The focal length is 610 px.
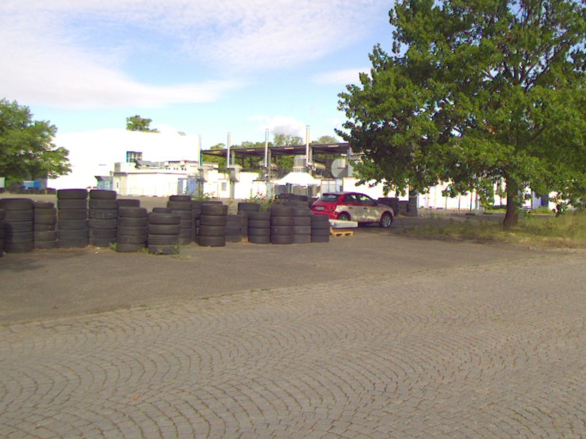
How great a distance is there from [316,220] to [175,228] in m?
6.17

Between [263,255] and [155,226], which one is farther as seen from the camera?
[155,226]

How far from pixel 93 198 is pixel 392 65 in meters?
11.8

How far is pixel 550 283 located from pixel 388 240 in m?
6.97

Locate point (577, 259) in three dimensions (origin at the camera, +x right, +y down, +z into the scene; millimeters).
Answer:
(6455, 869, 13821)

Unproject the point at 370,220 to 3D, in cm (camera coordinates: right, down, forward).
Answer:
(332, 2, 2609)

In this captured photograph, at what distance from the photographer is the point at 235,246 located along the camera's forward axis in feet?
45.3

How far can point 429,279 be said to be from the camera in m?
10.00

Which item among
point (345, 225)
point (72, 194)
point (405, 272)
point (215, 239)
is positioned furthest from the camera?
point (345, 225)

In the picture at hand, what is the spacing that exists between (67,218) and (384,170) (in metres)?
10.8

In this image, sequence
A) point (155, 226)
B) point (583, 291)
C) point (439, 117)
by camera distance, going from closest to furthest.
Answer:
point (583, 291)
point (155, 226)
point (439, 117)

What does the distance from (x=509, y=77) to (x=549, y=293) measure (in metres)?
14.1

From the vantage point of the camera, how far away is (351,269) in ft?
36.0

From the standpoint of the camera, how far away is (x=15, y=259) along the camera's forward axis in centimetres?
1085

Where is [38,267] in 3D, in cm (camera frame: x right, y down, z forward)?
(-413, 74, 1003)

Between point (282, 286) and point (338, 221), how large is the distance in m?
12.3

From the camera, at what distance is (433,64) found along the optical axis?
23727mm

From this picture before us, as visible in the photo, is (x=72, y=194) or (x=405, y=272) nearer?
(x=405, y=272)

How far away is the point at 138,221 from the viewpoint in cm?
1345

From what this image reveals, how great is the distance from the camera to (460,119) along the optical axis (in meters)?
20.8

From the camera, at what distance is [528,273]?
36.8 ft

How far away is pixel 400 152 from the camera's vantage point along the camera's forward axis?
2415 centimetres

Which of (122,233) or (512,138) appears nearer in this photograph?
(122,233)
